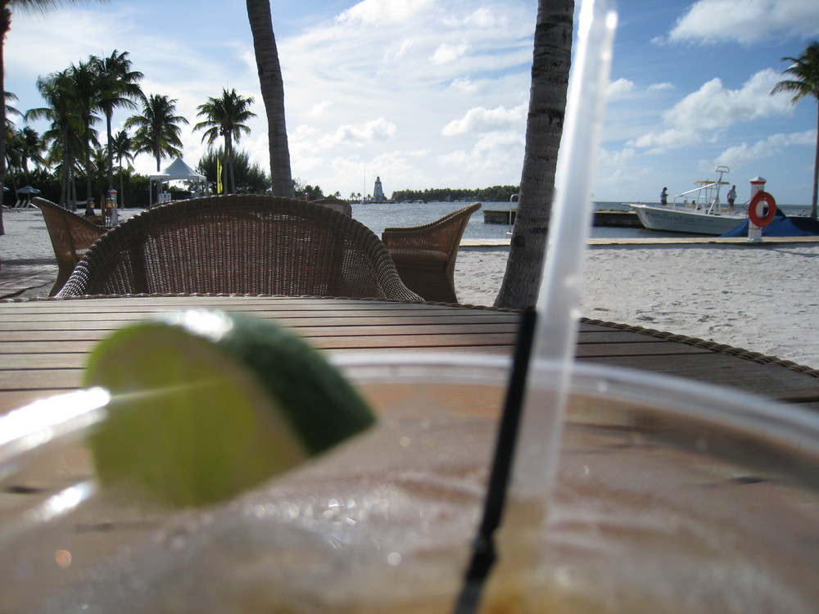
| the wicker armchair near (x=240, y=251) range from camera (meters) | 1.7 |
